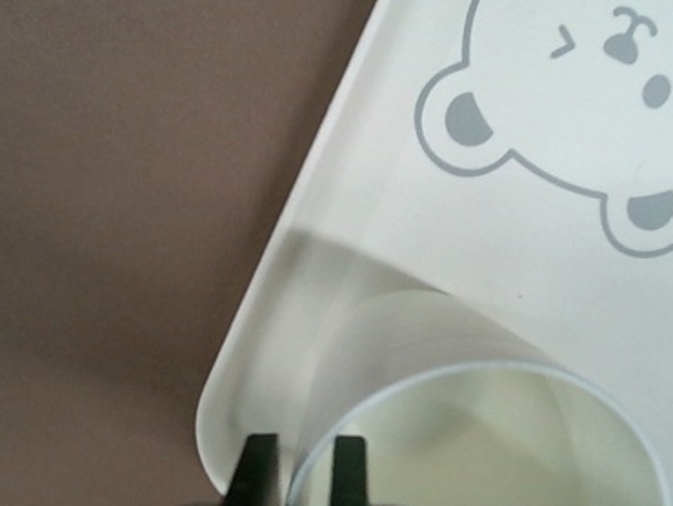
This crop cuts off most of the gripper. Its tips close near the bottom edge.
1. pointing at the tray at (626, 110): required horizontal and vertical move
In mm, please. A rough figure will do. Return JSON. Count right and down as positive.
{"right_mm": 91, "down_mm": -95}
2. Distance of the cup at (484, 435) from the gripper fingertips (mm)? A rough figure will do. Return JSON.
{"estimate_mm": 71}
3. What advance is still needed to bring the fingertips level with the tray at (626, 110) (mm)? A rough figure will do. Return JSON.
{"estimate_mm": 48}
